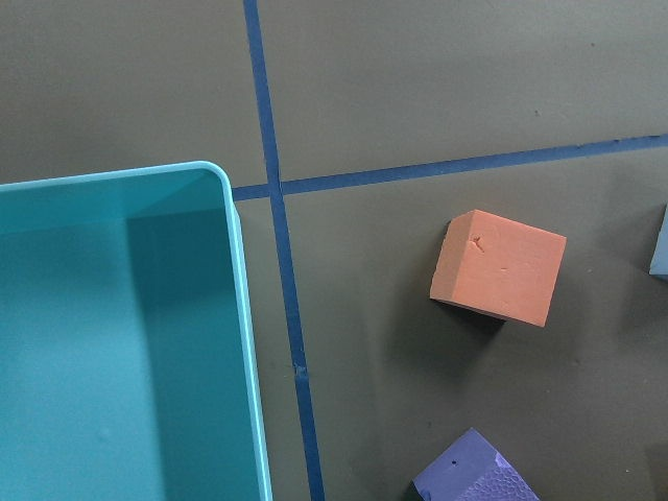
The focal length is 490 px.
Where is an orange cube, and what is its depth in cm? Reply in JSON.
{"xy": [497, 268], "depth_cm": 30.9}
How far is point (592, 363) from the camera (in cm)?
37.1
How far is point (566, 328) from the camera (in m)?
0.371
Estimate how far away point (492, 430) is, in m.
0.364
